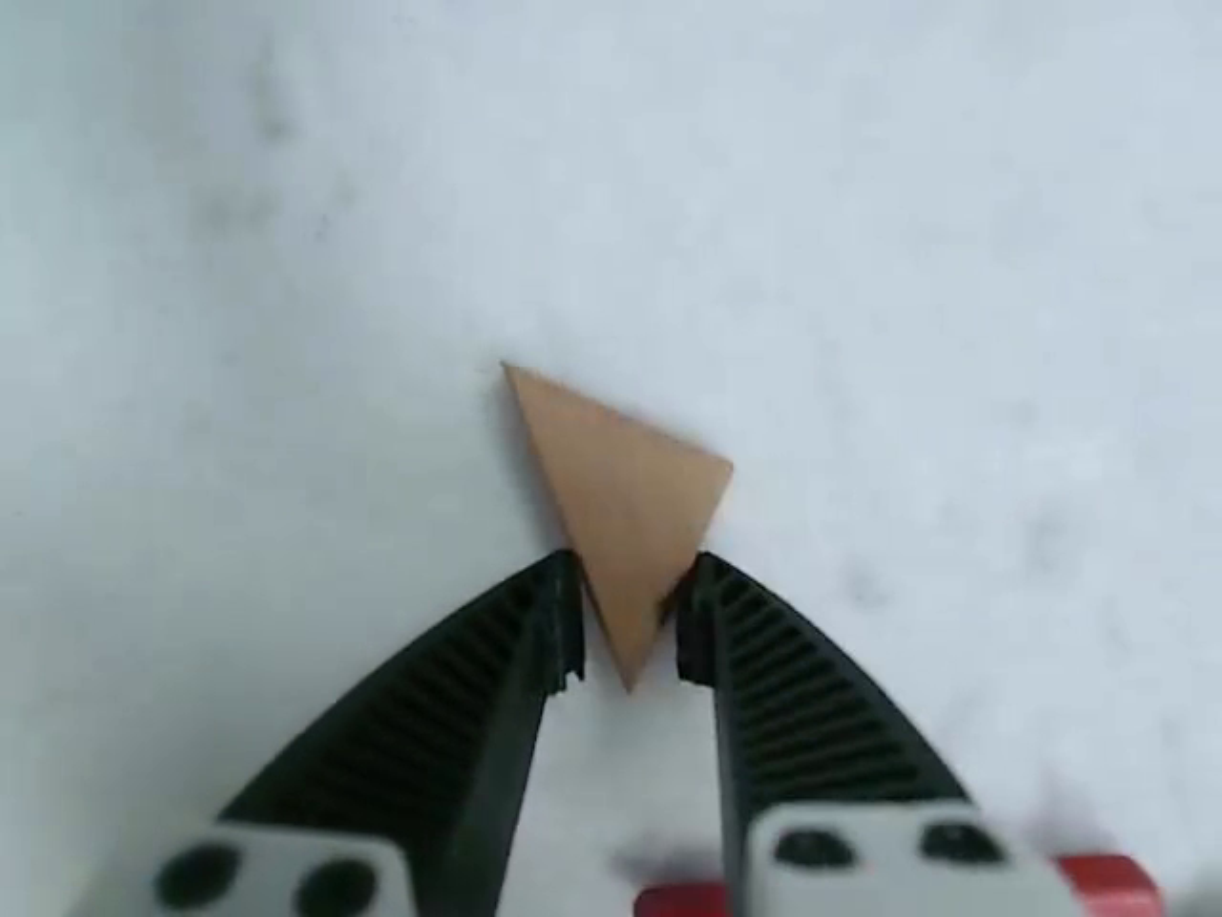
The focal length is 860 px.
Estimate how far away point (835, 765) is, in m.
0.09
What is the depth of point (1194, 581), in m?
0.12
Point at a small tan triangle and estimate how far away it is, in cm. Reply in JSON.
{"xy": [623, 490], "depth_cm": 12.3}
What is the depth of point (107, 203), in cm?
12.6
